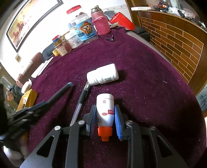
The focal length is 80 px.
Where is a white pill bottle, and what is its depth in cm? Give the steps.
Position in the image: (103, 76)
Opposite edges: (87, 79), (117, 70)
Apparent size = √((117 - 87)² + (79 - 70)²) = 31 px
Real size ≈ 6.2 cm
Distance = focal length · real size / apparent size = 80 · 6.2 / 31 = 16.0 cm
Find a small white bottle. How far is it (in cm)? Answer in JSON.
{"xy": [105, 110], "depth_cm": 10.5}
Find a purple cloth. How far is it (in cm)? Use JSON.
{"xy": [142, 77], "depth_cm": 13.6}
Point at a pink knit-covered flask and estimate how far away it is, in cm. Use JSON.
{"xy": [101, 23], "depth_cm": 30.6}
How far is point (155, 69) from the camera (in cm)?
10.8
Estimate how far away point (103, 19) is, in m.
0.291
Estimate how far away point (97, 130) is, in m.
0.116
